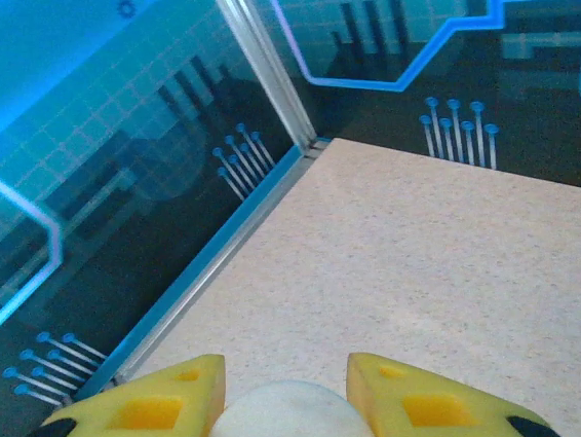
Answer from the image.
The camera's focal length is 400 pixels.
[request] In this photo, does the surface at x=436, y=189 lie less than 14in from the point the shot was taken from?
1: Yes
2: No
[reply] 2: No
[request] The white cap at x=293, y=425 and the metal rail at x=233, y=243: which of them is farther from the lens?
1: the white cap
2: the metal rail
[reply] 2: the metal rail
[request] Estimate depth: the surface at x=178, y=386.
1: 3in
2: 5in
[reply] 1: 3in
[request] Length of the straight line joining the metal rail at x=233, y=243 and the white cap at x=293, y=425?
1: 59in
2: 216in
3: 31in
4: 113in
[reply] 3: 31in
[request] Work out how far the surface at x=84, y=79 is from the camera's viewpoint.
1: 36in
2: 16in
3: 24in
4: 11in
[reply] 3: 24in
